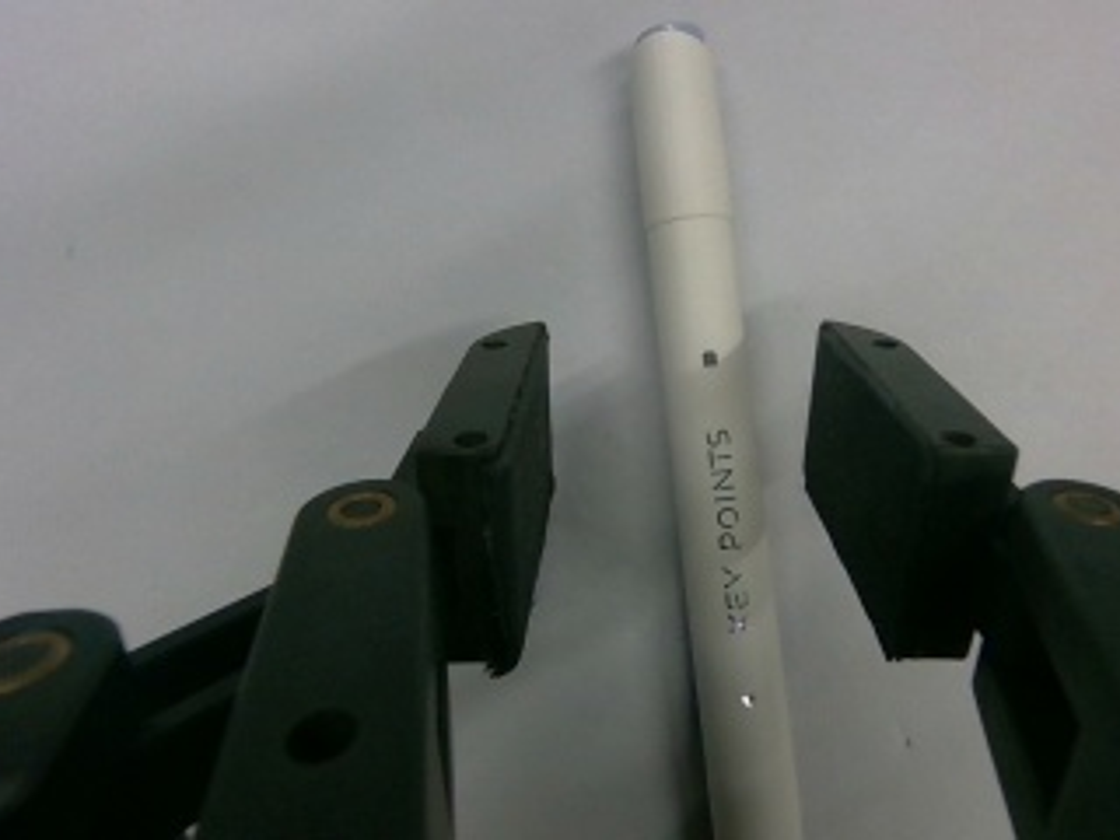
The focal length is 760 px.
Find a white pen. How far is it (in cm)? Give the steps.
Position in the image: (712, 435)
Endpoints: (671, 439), (751, 430)
Span in the image = √((751 − 671)² + (439 − 430)²) = 81 px
Physical span ≈ 1.2 cm
Distance = focal length × physical span ÷ span in the image = 760 × 1.2 ÷ 81 = 11.3 cm
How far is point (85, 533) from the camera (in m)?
0.115
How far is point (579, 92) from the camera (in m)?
0.119
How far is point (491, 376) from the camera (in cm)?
8.7
